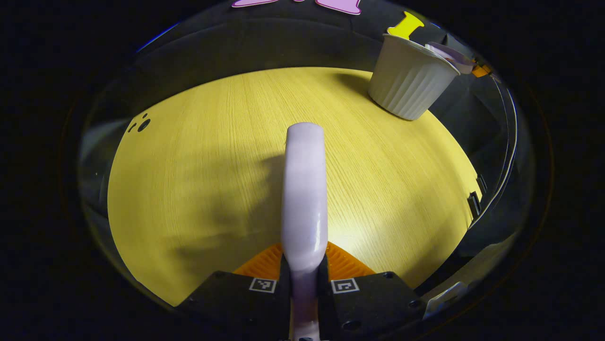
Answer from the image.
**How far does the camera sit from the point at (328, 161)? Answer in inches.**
Roughly 8.0in.

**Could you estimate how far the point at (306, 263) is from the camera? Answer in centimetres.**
Roughly 8.1cm.

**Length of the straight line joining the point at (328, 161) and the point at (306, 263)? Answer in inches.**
Roughly 6.0in.

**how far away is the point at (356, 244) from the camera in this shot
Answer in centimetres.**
Roughly 15.9cm.

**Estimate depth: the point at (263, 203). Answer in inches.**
Roughly 6.8in.

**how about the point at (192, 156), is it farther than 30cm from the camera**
Nope.

